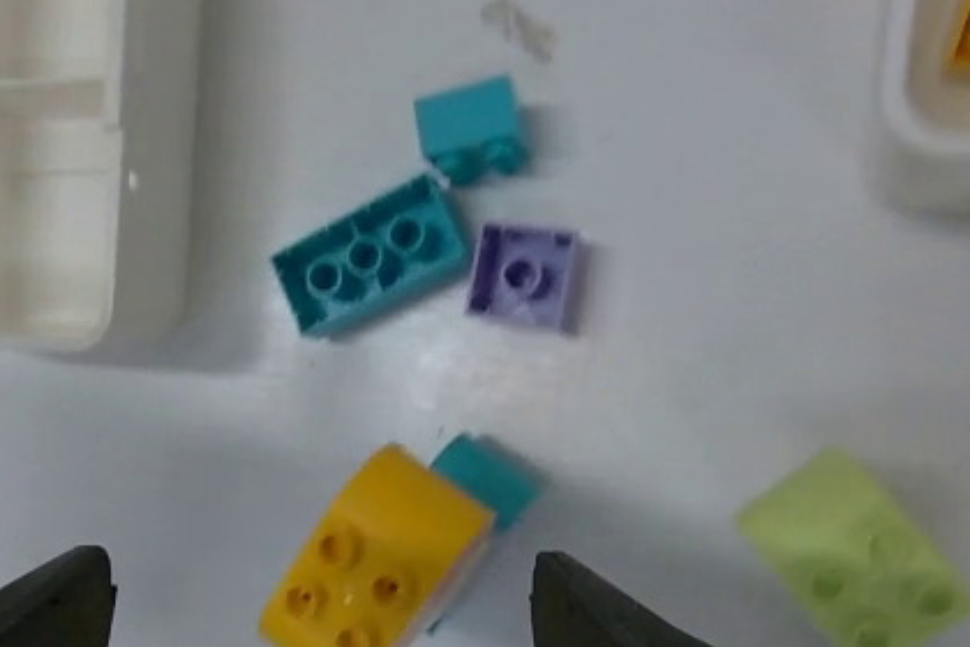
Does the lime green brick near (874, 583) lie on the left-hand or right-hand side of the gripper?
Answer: right
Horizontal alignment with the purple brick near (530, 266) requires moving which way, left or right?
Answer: right
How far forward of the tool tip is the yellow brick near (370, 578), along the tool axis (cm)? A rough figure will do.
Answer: roughly 3 cm
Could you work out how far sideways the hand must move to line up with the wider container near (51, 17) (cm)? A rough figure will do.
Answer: left 12 cm
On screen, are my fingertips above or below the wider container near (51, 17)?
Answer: below
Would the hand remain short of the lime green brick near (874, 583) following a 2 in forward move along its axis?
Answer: no
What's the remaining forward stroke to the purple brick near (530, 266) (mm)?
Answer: roughly 157 mm
